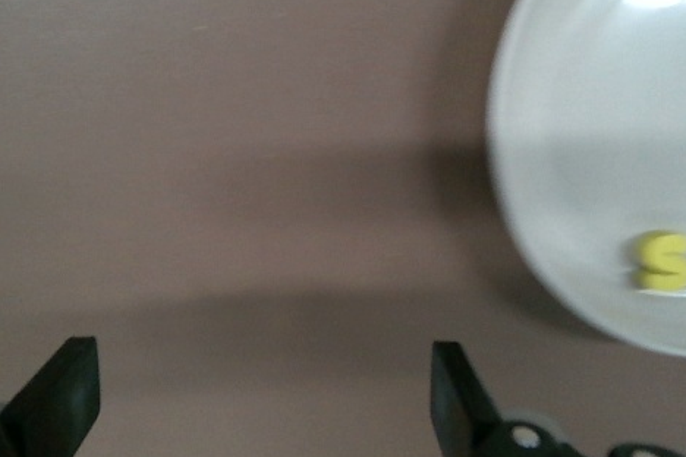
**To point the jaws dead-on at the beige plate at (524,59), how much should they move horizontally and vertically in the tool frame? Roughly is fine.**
Right 9 cm, up 9 cm

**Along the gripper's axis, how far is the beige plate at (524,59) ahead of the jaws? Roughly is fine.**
6 cm

